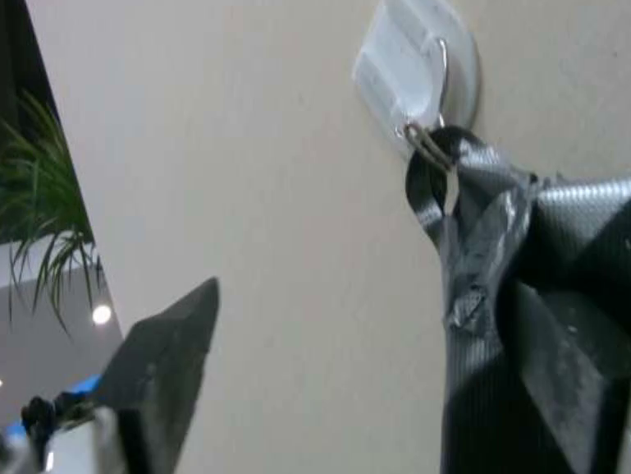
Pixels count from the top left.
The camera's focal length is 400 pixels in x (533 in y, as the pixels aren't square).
How much is the distance from the point at <427, 407> to the point at <465, 101>? Measure in cm. Roughly is fine. Number only.
Answer:
10
Looking at this photo, what's the depth of the point at <339, 444>? Measure in cm. Roughly is fine. Number only.
Answer:
24
How far does the point at <480, 119> lie from the point of view of this shot? Measure in cm. Roughly is fine. Number only.
Answer:
14
farther from camera: the point at <605, 85> than the point at <465, 101>?
Answer:
no
The point at <437, 188> — depth? Measure in cm. Roughly is fine. Number only.
Answer:
15
Range to the point at <427, 407>? Measure in cm. Roughly is fine. Number only.
Answer:
18
Give an estimate of the distance between the point at <578, 144> and the point at <339, 444>. Measure in cm. Roughly is fine. Number only.
Answer:
18
